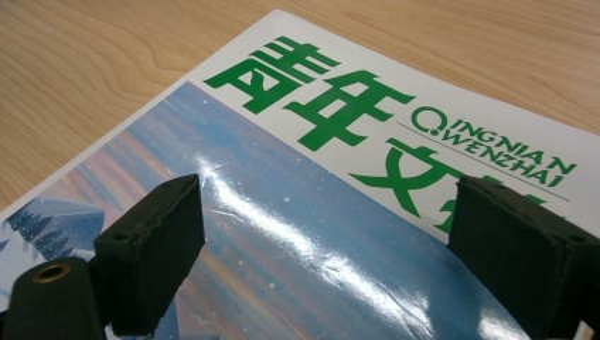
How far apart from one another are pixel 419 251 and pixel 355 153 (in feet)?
0.15

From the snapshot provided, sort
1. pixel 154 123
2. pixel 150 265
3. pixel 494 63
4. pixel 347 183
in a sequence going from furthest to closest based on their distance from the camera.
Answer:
pixel 494 63, pixel 154 123, pixel 347 183, pixel 150 265

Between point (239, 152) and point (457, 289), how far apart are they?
0.314 feet

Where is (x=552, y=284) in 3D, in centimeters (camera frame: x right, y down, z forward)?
(4.8, 2.2, 5.8)

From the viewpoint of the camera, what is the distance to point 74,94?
0.593 feet

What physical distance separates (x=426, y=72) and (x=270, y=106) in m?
0.10

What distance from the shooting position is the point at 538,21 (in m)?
0.19

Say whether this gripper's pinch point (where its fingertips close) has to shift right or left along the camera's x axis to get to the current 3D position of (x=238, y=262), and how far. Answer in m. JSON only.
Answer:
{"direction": "left", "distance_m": 0.030}

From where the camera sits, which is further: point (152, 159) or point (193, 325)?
point (152, 159)

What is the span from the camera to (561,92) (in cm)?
16.2

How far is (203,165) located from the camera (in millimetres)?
130

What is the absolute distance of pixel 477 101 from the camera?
0.14 metres

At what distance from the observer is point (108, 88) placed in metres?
0.18

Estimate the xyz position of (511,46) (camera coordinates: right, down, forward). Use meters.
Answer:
(0.127, -0.074, 0.183)

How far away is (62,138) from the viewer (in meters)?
0.16

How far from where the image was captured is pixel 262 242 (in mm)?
111

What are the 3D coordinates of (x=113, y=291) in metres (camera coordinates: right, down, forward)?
(-0.036, 0.024, 0.060)

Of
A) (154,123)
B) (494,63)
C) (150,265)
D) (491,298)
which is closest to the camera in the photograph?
(150,265)

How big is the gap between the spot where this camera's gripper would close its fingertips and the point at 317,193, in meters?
0.009

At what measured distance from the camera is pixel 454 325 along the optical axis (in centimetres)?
9.4

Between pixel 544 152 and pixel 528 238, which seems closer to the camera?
pixel 528 238

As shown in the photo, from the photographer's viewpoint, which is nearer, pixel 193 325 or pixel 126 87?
pixel 193 325

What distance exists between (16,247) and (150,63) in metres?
0.12

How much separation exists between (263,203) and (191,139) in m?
0.05

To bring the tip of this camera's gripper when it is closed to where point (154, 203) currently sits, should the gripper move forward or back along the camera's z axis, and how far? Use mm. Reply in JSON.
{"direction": "back", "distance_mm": 40}

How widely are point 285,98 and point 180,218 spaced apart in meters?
0.09

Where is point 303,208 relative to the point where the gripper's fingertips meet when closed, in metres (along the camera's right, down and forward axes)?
(-0.007, 0.008, 0.005)
